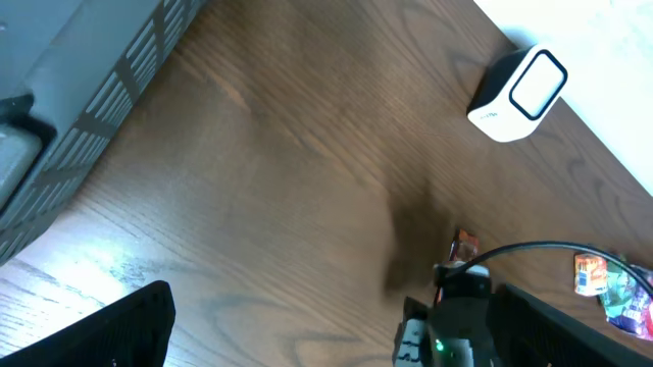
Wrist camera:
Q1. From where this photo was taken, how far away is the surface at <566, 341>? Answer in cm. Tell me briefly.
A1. The surface at <566, 341> appears at a camera distance of 6.6 cm.

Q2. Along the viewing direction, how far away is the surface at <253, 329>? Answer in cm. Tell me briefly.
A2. The depth of the surface at <253, 329> is 40.2 cm.

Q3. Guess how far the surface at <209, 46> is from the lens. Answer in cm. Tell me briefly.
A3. The camera sees the surface at <209, 46> at a depth of 37.4 cm.

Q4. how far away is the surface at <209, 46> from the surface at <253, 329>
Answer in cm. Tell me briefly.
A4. The distance from the surface at <253, 329> to the surface at <209, 46> is 33.8 cm.

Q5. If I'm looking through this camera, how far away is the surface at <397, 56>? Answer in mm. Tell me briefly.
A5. The camera sees the surface at <397, 56> at a depth of 469 mm.

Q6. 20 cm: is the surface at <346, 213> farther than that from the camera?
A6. yes

